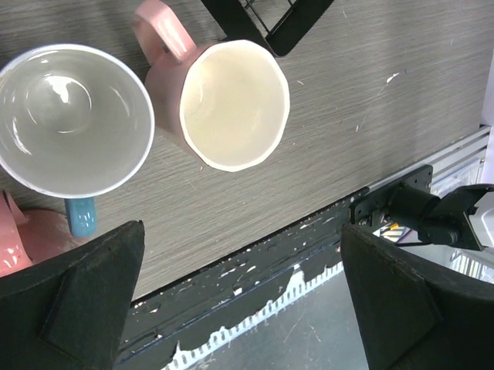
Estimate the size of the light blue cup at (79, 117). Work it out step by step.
Physical size: about 8.1 cm
Endpoints: (18, 181), (127, 68)
Size in the image = sqrt((127 - 18)^2 + (181 - 68)^2) = 157 px
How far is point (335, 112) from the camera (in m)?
0.423
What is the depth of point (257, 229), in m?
0.414
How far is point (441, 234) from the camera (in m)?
0.452
